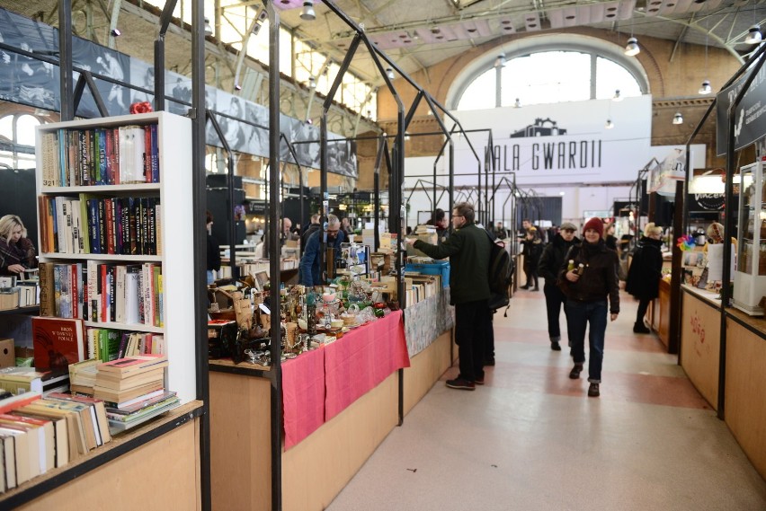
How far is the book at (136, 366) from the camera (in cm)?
178.8
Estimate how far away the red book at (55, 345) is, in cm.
207.0
